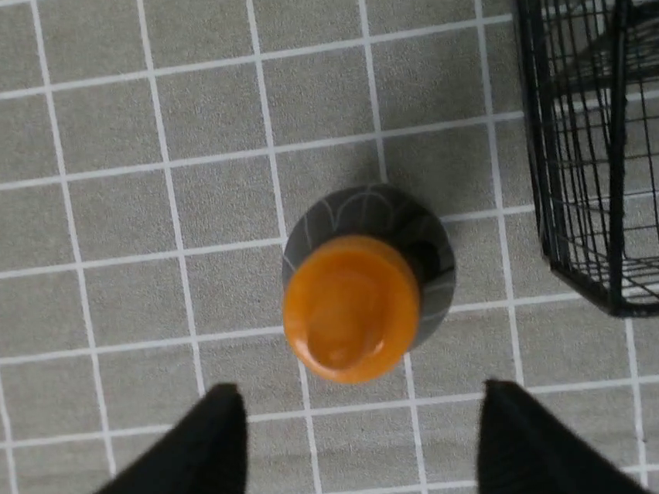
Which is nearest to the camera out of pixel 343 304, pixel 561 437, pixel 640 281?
pixel 561 437

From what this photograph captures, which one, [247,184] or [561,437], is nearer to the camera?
[561,437]

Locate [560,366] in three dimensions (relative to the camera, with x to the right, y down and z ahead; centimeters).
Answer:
(10.0, 5.2, 30.0)

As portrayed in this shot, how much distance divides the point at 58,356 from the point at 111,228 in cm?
6.6

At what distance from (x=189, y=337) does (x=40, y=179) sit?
0.325ft

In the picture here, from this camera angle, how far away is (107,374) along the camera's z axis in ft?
1.078

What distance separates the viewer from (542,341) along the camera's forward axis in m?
0.301

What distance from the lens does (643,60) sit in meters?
0.274

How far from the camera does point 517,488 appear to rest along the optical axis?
0.312ft

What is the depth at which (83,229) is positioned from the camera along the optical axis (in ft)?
1.063

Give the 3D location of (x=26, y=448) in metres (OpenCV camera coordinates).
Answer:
(-0.144, 0.096, 0.337)

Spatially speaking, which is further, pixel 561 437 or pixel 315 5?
pixel 315 5

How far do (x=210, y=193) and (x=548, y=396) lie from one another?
0.174 metres

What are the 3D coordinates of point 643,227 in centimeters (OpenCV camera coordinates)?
(13.2, -0.8, 29.1)

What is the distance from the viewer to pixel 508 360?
30.3cm

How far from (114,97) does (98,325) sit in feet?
0.342

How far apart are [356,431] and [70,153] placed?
181 millimetres

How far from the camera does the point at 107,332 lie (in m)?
0.327

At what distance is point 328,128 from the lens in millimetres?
305

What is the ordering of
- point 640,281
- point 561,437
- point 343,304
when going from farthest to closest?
point 640,281, point 343,304, point 561,437

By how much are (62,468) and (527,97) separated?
272mm

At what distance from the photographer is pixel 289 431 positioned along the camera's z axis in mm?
319

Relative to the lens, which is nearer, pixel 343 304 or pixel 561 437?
pixel 561 437
